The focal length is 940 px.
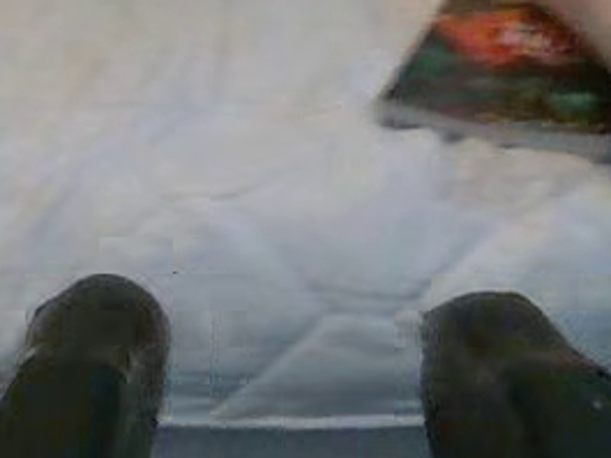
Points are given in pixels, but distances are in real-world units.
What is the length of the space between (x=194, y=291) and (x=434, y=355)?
42.3cm

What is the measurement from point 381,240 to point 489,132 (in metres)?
0.108

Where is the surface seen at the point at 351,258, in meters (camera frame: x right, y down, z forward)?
(0.024, 0.017, 0.521)

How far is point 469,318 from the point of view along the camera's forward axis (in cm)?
9.9

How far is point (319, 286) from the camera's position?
515 mm

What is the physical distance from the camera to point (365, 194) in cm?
54.8

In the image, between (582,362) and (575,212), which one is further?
(575,212)

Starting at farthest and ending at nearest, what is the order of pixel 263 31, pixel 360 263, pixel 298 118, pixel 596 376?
1. pixel 263 31
2. pixel 298 118
3. pixel 360 263
4. pixel 596 376

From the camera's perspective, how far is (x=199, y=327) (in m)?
0.509

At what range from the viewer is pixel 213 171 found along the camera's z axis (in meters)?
0.568

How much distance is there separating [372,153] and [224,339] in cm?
15.1

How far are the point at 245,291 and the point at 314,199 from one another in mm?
71

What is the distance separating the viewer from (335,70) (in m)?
0.675

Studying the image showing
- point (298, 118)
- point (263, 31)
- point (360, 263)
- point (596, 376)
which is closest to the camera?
point (596, 376)

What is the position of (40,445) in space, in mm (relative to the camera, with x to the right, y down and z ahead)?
(-20, 16, 68)

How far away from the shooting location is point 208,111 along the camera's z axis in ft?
2.064

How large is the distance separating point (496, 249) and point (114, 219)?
0.705ft

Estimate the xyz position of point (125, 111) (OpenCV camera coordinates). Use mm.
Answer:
(-123, -79, 633)

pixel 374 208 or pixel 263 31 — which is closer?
pixel 374 208

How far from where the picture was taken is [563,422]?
76mm

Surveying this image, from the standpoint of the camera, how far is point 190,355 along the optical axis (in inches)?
19.96

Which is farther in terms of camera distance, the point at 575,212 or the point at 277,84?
the point at 277,84

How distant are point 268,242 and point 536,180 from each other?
6.24 inches
